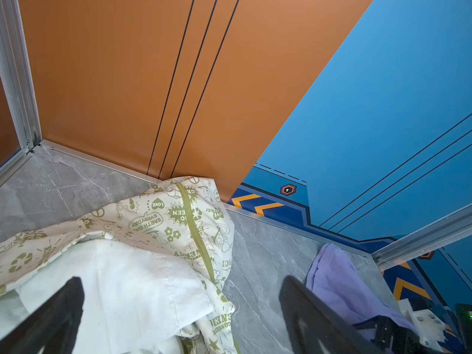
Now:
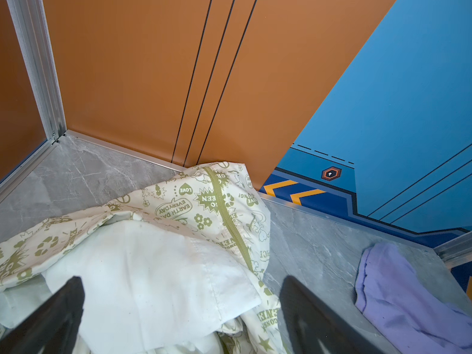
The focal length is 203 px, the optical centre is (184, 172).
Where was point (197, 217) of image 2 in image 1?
[167, 230]
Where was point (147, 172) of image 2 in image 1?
[122, 184]
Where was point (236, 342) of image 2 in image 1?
[194, 344]
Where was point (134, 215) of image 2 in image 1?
[106, 234]
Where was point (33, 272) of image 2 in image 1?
[7, 288]
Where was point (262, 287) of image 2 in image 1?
[219, 295]
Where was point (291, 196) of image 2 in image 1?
[255, 208]
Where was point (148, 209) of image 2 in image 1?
[121, 223]
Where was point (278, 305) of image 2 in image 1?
[231, 310]
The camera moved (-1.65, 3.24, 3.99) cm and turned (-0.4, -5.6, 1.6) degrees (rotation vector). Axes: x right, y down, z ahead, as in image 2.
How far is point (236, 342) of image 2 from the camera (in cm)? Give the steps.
In image 1: (194, 344)
Lens distortion: small, but non-square pixels can throw off triangulation
Depth ≈ 25.6 cm
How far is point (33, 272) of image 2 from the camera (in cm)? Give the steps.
In image 1: (7, 288)
Lens distortion: small, but non-square pixels can throw off triangulation
Depth ≈ 23.7 cm
